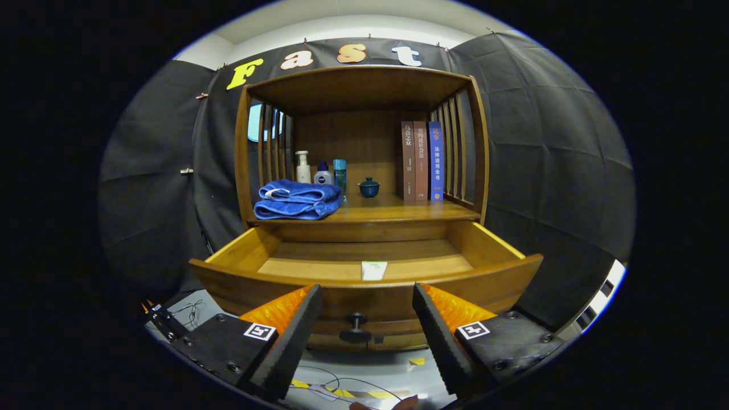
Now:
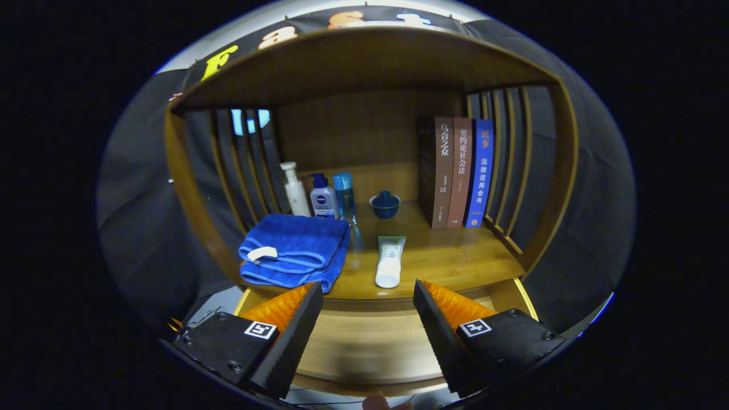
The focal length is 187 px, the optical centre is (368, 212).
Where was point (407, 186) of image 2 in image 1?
[387, 179]
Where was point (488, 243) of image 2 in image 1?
[448, 206]
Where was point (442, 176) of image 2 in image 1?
[407, 159]
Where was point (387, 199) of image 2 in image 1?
[370, 181]
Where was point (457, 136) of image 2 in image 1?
[416, 132]
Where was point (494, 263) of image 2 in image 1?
[452, 211]
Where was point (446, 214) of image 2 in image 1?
[413, 189]
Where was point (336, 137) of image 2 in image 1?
[337, 142]
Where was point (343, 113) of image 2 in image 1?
[343, 125]
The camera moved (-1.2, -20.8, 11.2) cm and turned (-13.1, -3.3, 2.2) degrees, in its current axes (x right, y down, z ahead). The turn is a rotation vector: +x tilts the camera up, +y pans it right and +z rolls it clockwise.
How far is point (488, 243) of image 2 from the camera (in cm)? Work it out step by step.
Match in image 1: (448, 206)
Lens distortion: too large to triangulate
Depth: about 32.0 cm
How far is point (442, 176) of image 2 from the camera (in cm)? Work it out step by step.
Match in image 1: (407, 159)
Lens distortion: too large to triangulate
Depth: about 33.2 cm
